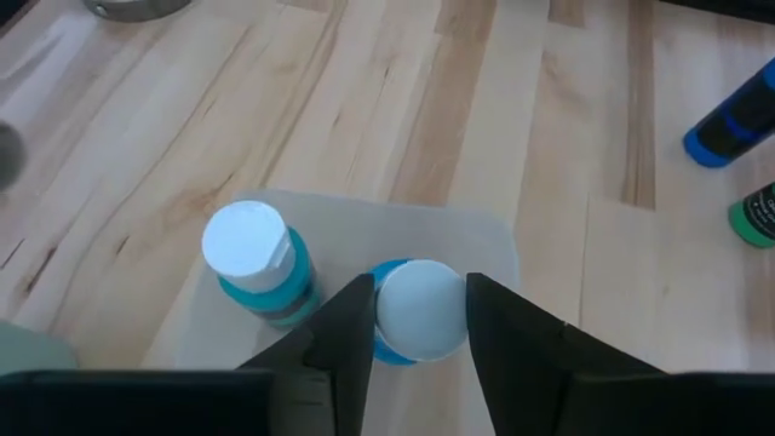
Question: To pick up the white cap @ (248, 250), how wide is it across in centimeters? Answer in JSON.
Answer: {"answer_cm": 2.5}

